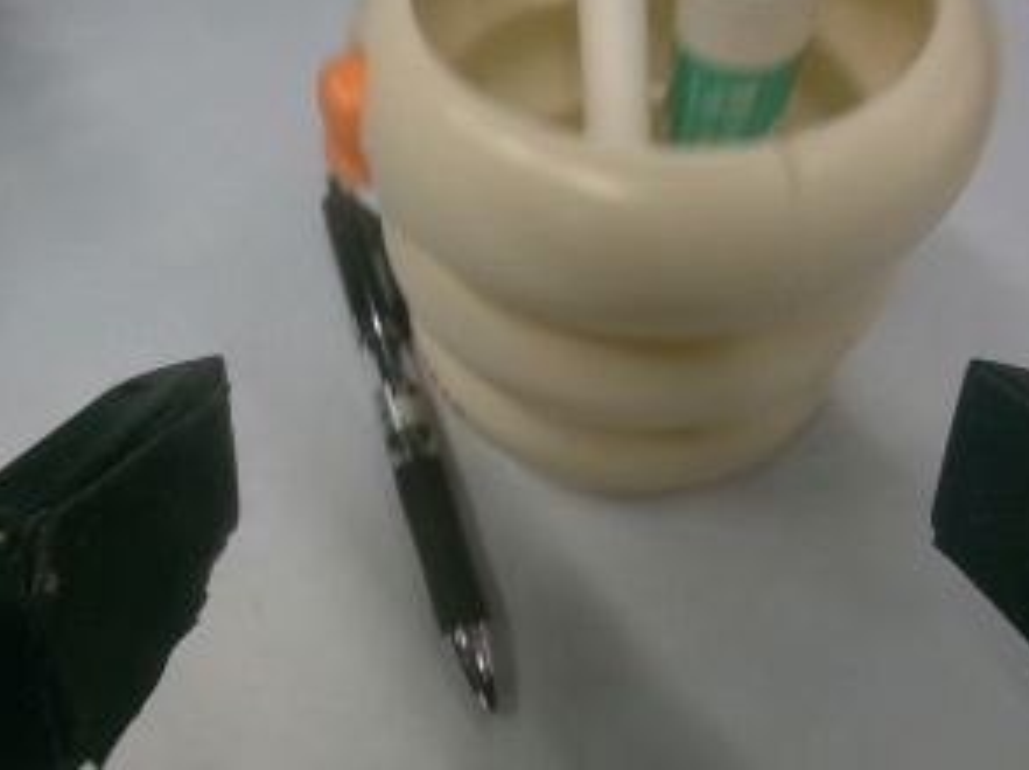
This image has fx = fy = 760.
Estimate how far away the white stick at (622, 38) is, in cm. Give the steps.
Real size ≈ 1.1 cm
Endpoints: (582, 38), (645, 38)
Size in the image = 645 - 582 = 63 px
Depth = focal length · real size / size in the image = 760 · 1.1 / 63 = 13.3 cm
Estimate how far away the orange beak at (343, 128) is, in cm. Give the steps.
Real size ≈ 1.9 cm
Endpoints: (343, 54), (343, 176)
Size in the image = 176 - 54 = 122 px
Depth = focal length · real size / size in the image = 760 · 1.9 / 122 = 11.8 cm
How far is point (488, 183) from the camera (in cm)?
10.0
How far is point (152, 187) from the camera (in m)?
0.233
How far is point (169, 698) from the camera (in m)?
0.158
